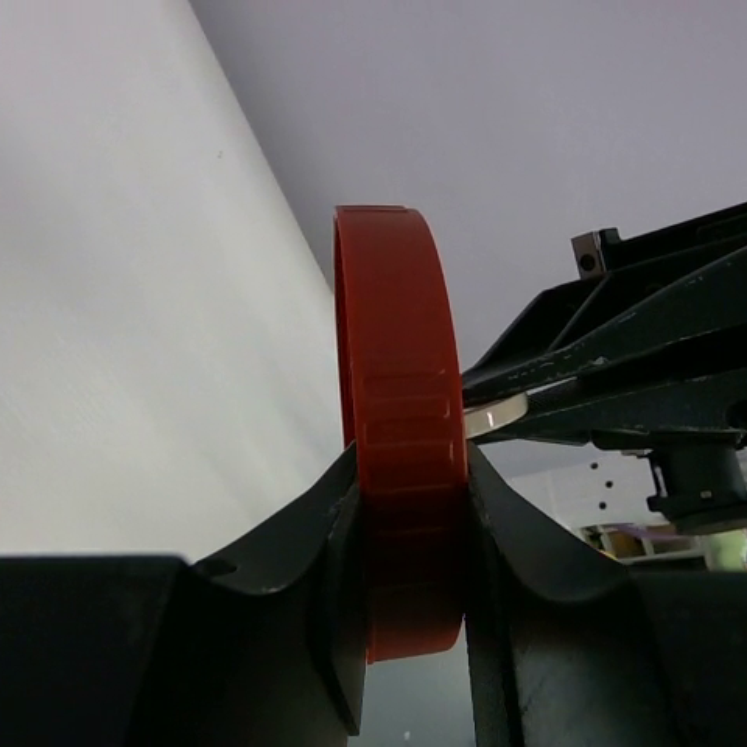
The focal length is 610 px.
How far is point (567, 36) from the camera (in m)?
0.642
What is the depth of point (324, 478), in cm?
11.6
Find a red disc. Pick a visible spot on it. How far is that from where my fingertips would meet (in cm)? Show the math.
Where the fingertips would meet: at (411, 452), depth ≈ 14.9 cm
Red disc: at (397, 361), depth ≈ 11.3 cm
Ahead = object depth − fingertip depth = 11.3 − 14.9 = -3.6 cm
Right of the fingertips ≈ -0.3 cm
Down from the fingertips ≈ -2.1 cm
Straight-line distance = √(ahead² + right² + down²) = √((-3.6)² + (-0.3)² + (-2.1)²) = 4.2 cm
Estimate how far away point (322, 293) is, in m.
0.775
